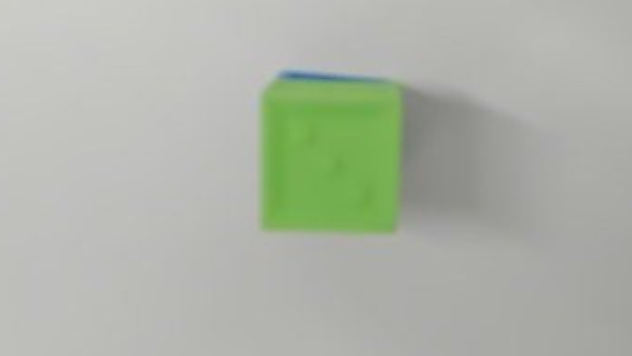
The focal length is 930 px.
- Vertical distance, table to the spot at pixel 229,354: 0.000m
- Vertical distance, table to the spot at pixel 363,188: 0.104m
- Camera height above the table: 0.460m
